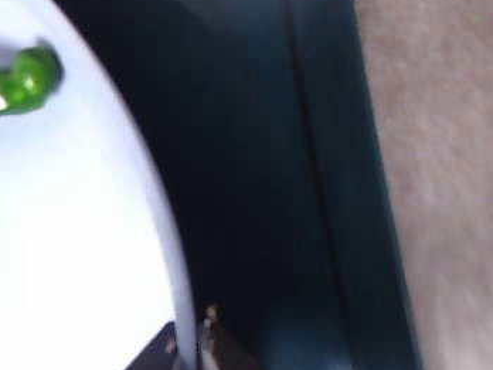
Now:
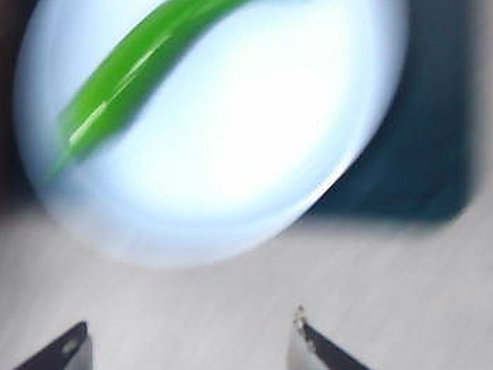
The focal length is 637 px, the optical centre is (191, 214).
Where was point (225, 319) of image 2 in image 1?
out of view
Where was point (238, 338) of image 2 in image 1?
out of view
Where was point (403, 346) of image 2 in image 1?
out of view
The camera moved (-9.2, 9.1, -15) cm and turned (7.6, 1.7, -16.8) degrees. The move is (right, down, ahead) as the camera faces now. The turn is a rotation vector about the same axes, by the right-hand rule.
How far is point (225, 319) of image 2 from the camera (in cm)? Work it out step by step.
In image 1: out of view, so can't triangulate
Depth ≈ 33.0 cm
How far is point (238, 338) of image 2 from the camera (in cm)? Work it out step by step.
In image 1: out of view, so can't triangulate
Depth ≈ 32.6 cm
